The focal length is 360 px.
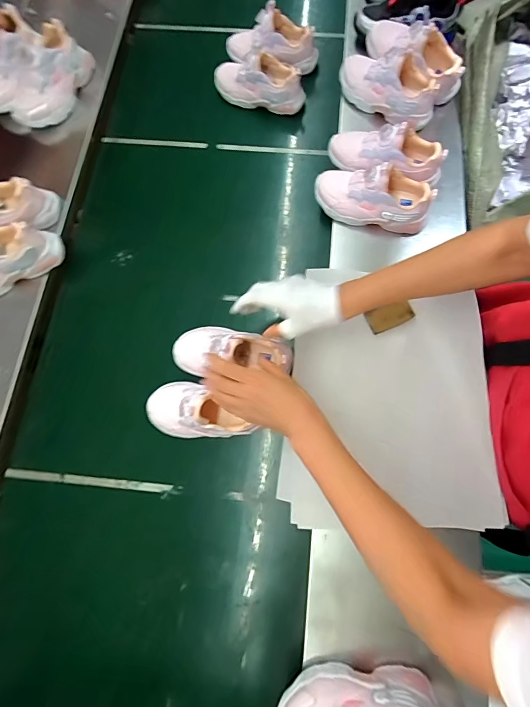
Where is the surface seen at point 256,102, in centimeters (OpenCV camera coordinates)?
(-1.7, -52.0, 64.8)

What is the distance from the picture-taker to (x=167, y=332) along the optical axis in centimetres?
64.3

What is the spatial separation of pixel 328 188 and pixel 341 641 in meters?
0.661

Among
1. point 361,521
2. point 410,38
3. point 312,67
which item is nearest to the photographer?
point 361,521

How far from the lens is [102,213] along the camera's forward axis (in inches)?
27.45

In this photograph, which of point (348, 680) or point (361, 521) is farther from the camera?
point (348, 680)

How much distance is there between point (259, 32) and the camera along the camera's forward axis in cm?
60.9

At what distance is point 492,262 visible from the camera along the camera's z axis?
1.210 ft

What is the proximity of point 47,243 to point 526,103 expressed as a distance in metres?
0.972

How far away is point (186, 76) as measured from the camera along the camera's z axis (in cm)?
83.4

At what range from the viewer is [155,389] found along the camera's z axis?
0.627 meters

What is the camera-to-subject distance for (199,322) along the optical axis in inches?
25.24

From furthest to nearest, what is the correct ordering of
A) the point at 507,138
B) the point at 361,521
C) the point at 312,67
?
the point at 312,67, the point at 507,138, the point at 361,521

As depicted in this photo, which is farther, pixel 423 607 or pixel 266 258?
pixel 266 258

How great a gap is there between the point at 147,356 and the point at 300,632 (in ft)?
1.572

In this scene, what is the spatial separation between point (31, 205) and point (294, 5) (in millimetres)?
745

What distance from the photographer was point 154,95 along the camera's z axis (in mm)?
889

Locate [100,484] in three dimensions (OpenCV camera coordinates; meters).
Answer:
(-0.248, 0.187, 0.645)

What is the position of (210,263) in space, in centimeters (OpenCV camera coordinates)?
(-9.5, -17.7, 64.9)

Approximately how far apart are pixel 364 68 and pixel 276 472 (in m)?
0.733

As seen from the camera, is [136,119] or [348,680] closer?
[348,680]

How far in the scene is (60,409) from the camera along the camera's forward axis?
63.6 centimetres

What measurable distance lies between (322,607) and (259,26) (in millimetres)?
998
